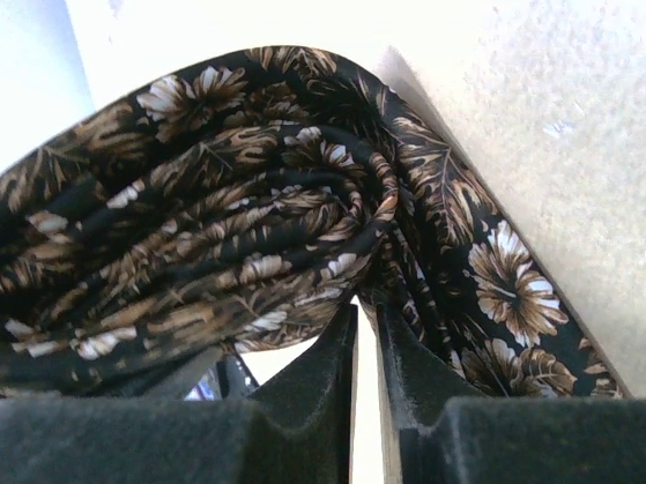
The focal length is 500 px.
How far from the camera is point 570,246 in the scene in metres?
0.091

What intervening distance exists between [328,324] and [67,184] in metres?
0.064

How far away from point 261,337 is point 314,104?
0.188 feet

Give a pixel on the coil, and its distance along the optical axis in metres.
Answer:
(173, 229), 0.117 metres

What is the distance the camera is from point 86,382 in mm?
91

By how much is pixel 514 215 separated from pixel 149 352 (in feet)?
0.251

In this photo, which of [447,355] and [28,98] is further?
[28,98]

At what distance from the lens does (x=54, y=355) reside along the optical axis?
0.089m

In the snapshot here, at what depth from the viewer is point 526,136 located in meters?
0.093

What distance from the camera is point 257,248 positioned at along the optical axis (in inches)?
4.53

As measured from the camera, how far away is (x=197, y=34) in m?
0.233

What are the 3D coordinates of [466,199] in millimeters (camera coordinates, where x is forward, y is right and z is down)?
(108, 31, -9)

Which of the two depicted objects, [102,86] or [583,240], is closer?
[583,240]

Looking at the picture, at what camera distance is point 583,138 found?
0.083 m

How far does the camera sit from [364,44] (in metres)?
0.128

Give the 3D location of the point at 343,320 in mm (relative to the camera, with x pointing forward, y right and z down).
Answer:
(123, 5, 19)

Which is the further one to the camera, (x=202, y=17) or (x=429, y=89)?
(x=202, y=17)

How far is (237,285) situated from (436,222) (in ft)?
0.153
